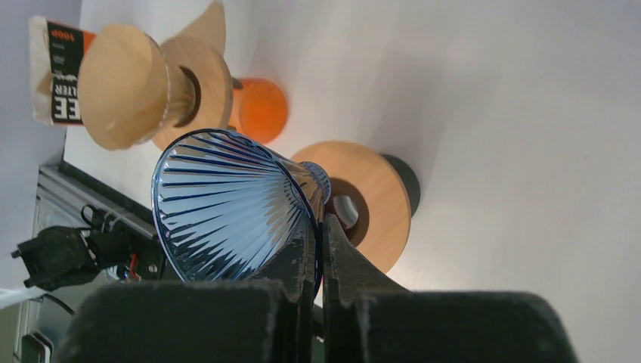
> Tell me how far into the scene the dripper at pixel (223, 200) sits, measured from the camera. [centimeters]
roughly 17.9 cm
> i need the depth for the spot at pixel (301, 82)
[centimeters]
roughly 42.3 cm
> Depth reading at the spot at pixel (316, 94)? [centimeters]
roughly 41.5 cm
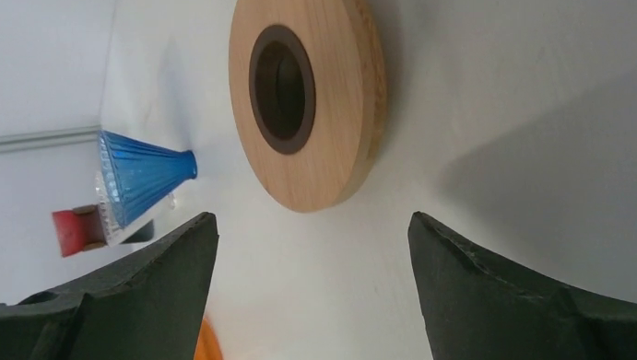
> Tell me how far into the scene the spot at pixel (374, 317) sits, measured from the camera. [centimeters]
roughly 20.7 cm
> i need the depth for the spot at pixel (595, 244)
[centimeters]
roughly 11.4 cm
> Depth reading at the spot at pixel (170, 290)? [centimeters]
roughly 9.9 cm
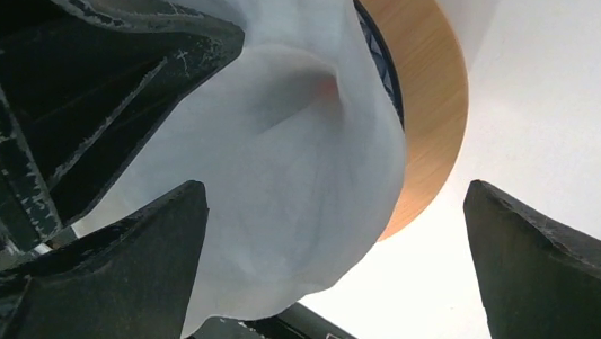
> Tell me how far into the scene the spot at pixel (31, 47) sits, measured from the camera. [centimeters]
roughly 8.8 cm
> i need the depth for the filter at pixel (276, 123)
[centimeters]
roughly 17.6 cm
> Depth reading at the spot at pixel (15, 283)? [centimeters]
roughly 7.9 cm
